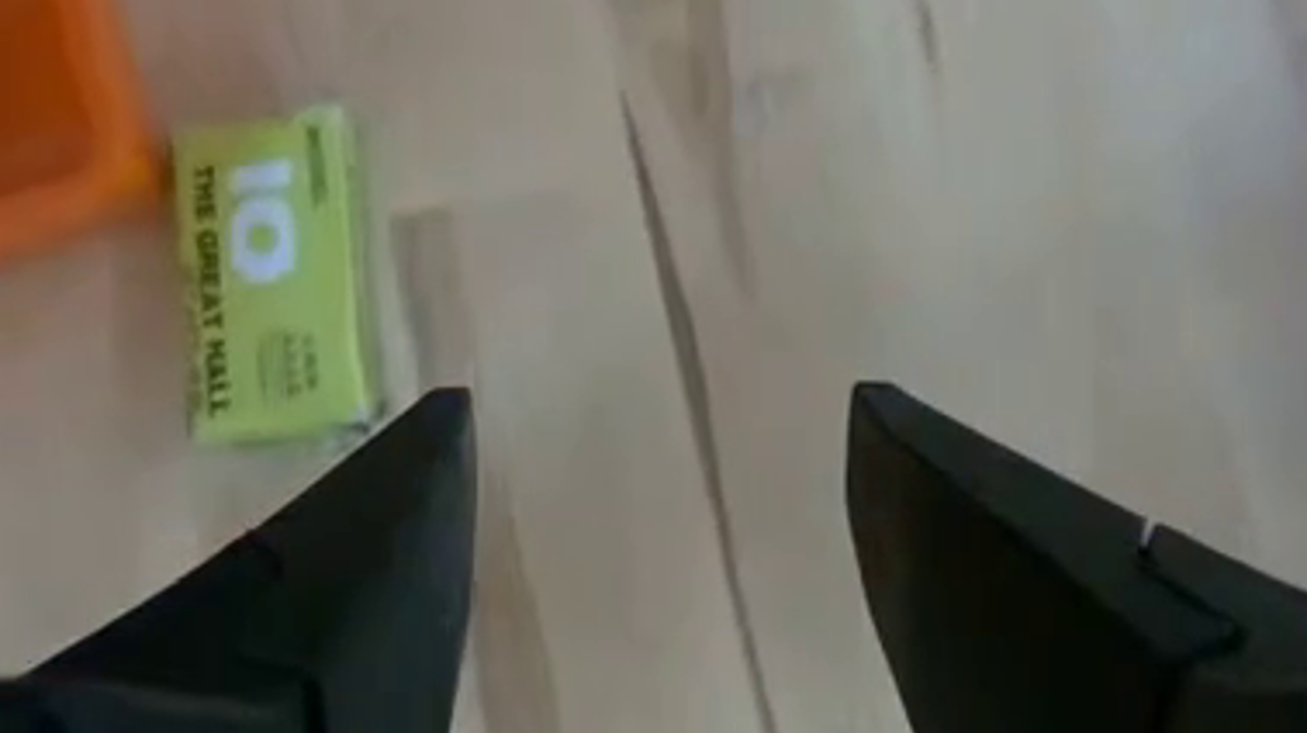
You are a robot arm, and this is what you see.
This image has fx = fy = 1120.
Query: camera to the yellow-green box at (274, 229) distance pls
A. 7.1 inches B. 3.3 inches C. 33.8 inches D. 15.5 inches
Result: A.
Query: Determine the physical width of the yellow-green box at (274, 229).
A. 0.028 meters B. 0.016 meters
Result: A.
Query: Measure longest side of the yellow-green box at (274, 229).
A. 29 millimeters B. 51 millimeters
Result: B.
